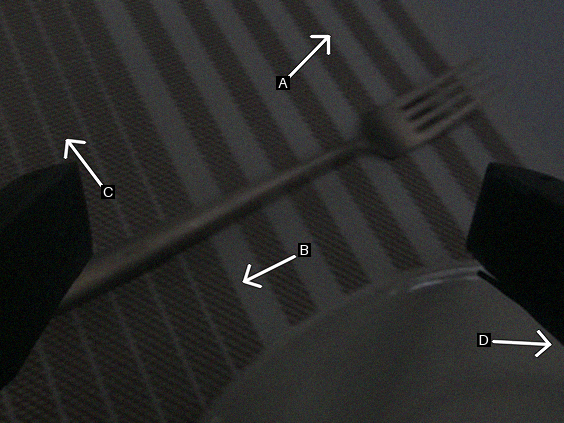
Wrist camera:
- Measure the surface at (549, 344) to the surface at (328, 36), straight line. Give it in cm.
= 14.4
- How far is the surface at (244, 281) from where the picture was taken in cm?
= 13.3
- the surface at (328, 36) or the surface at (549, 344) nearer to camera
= surface at (549, 344)
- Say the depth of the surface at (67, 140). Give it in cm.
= 13.8
